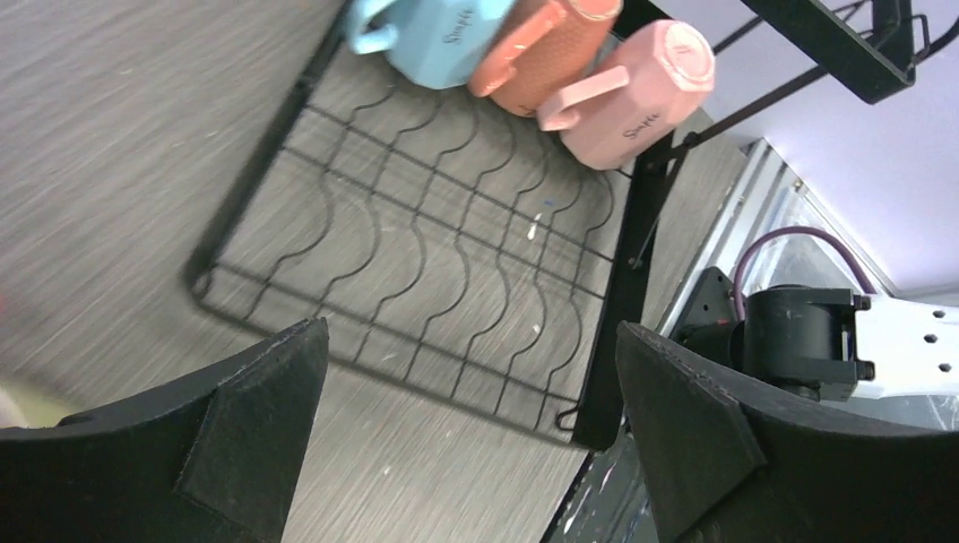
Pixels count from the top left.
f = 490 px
### Which way is the orange mug at (554,33) from the fingertips, left or right, and how far? Answer in a sentence.
For the fingers to line up with the orange mug at (554,33), the hand should shift 5.5 centimetres to the right.

### Would you say the pink mug at (618,110) is left or right of the gripper? Answer in a sentence.
With respect to the fingers, the pink mug at (618,110) is located on the right.

